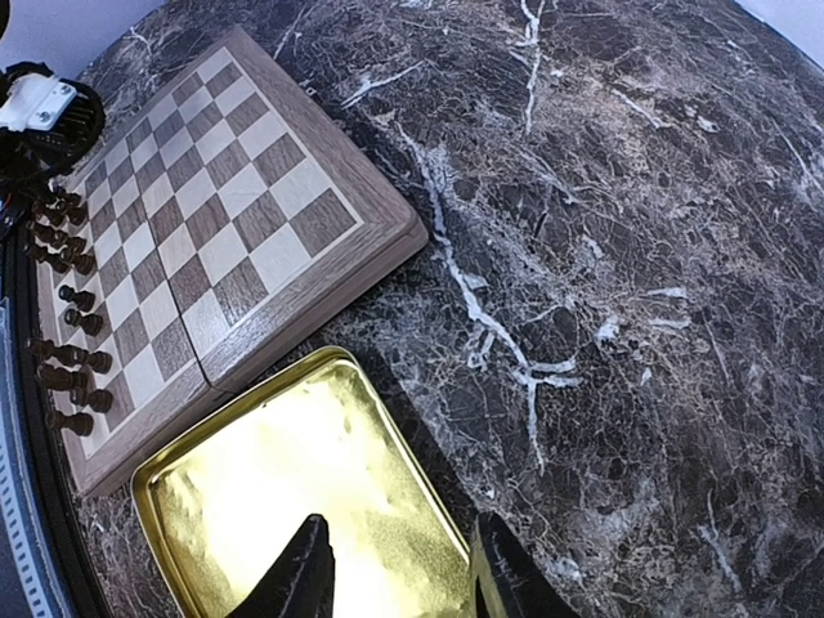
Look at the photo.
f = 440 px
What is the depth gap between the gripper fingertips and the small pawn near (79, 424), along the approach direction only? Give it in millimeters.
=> 112 millimeters.
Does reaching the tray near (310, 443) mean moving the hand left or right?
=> Left.
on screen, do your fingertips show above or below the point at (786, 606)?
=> Above.
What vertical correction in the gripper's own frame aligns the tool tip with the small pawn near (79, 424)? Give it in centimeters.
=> 7.9 centimeters down.
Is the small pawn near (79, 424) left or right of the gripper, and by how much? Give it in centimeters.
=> 21.1 centimeters left.
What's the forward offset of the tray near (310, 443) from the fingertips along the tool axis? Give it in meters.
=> 0.110 meters.
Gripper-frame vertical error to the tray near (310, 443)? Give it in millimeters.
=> 74 millimeters down.
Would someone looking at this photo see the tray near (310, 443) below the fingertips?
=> No.
